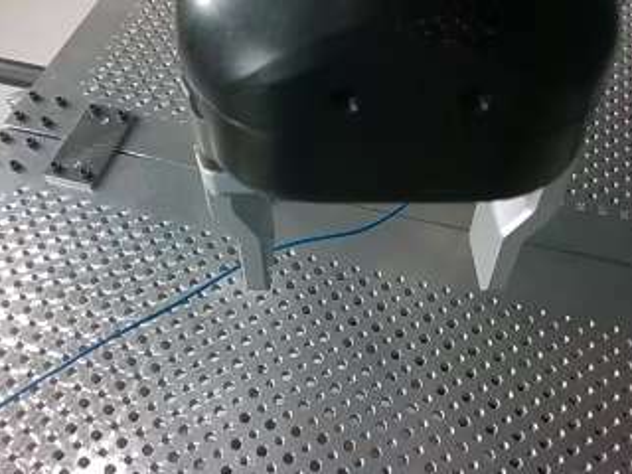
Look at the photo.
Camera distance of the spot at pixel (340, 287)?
20.1 in.
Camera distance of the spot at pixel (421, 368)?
The depth is 18.5 in.
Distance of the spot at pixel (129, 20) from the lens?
About 28.0 in.
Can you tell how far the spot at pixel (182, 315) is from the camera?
Somewhere near 19.5 in.
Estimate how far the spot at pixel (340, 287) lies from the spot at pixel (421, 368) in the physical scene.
It's about 3.8 in.
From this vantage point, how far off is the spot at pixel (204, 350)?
About 18.8 in from the camera.
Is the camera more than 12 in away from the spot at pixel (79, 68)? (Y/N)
Y
